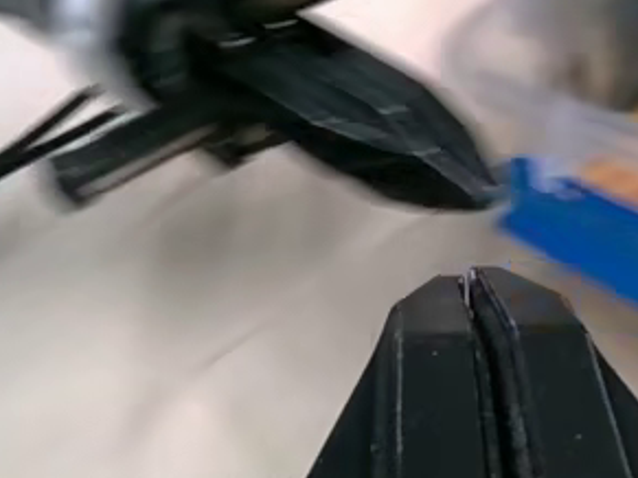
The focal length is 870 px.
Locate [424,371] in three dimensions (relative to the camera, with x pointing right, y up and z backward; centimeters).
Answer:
(0.9, -1.1, -7.2)

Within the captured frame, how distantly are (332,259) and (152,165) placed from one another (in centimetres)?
8.0

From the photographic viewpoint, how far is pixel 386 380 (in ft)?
0.235

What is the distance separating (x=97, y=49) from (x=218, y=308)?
10.1cm

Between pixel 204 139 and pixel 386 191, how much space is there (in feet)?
0.176

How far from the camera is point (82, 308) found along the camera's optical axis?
0.324 metres

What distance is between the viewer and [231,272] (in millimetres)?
308

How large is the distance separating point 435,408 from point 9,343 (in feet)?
0.924

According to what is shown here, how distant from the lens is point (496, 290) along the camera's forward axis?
0.269 ft

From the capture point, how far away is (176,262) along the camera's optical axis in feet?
1.066

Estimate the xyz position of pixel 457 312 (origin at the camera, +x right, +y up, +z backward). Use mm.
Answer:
(13, -7, -80)

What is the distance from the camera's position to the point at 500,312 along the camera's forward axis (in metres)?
0.078

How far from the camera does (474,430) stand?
0.216 ft

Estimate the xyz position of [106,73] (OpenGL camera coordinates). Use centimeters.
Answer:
(-5.4, 4.3, -23.1)

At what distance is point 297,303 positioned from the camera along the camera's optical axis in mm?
282

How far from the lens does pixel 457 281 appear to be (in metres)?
0.089
